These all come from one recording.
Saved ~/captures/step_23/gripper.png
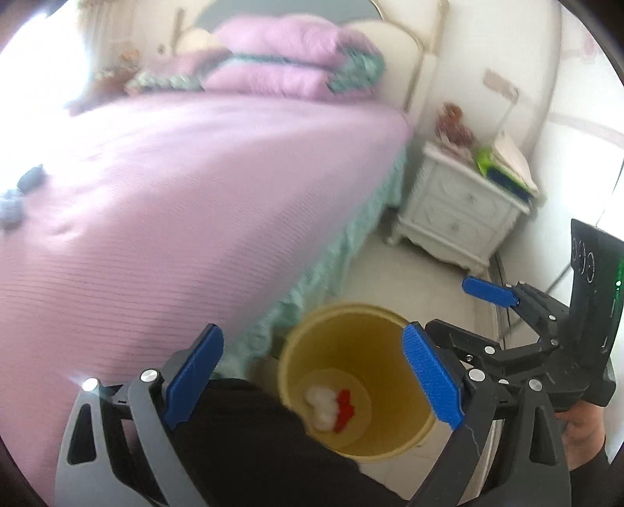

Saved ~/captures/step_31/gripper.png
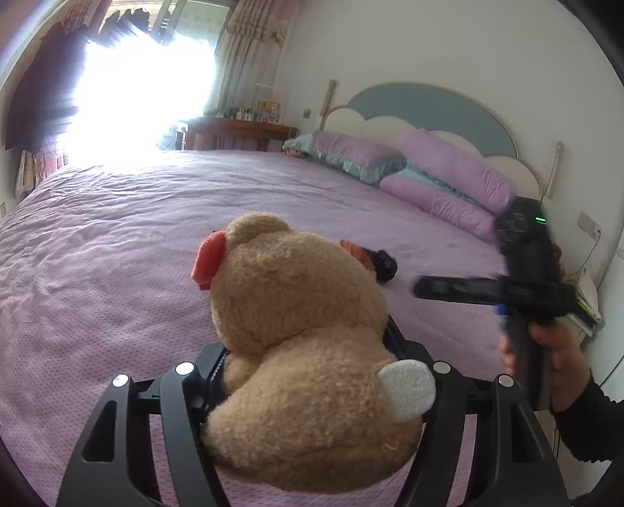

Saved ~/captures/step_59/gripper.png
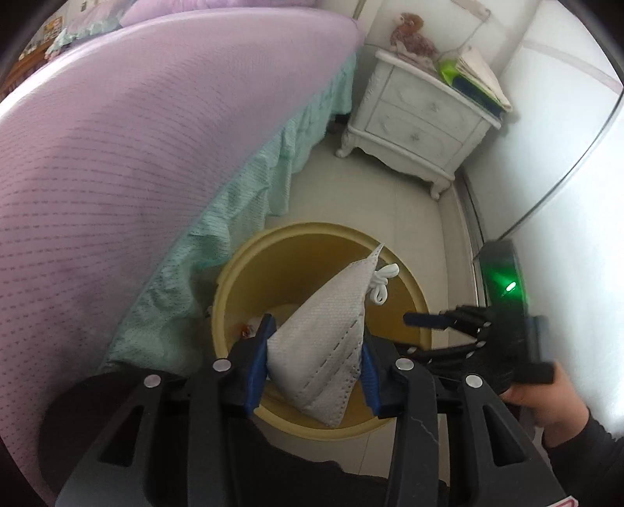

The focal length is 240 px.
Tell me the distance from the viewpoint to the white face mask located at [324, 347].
Somewhere near 9.2 cm.
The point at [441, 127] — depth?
That's 66.3 cm.
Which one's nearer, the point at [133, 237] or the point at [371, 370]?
Pretty sure it's the point at [371, 370].
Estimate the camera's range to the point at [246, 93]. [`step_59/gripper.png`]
16.9 cm.
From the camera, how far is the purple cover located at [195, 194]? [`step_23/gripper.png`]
I'd say 18.0 cm.
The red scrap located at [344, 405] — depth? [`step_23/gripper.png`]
Maybe 50.4 cm.
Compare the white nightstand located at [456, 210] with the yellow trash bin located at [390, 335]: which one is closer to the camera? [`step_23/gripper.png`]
Closer: the yellow trash bin
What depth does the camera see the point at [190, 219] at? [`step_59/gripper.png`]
It's about 18.2 cm away.
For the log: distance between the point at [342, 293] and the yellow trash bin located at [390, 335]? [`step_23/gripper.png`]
About 36.0 cm.
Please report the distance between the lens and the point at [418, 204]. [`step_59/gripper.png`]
I'd estimate 88.3 cm.
